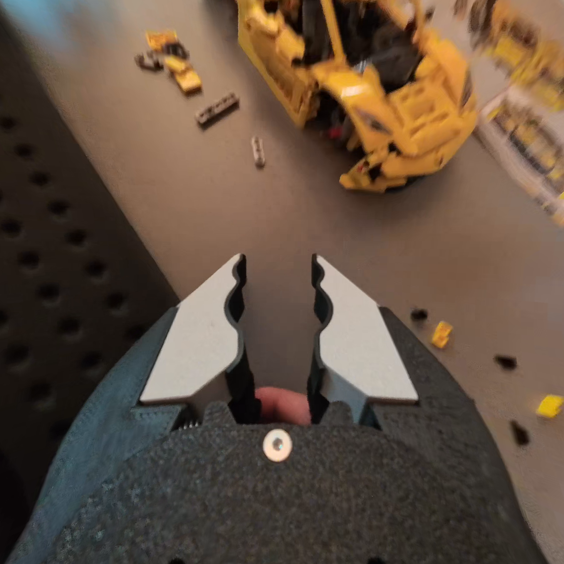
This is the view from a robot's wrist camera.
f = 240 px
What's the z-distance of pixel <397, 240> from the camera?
0.187m
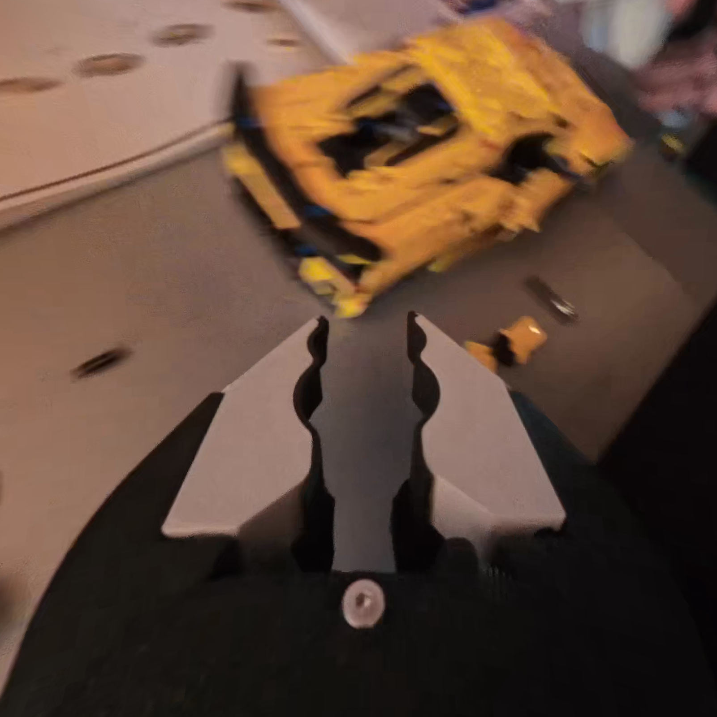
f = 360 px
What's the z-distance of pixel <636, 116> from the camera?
0.316m
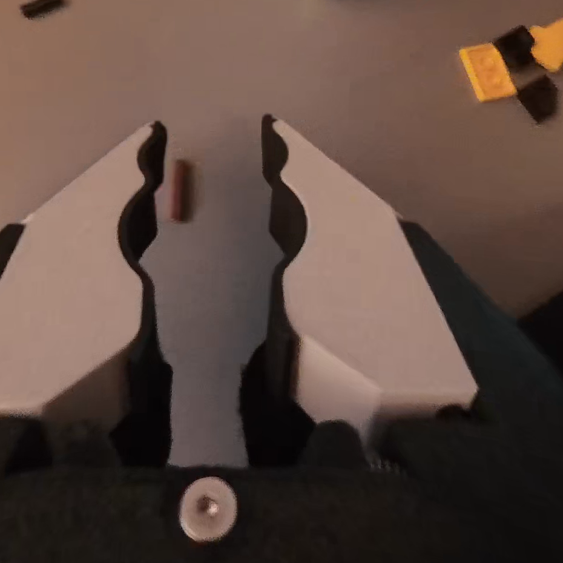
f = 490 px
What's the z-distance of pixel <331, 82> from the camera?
0.191m
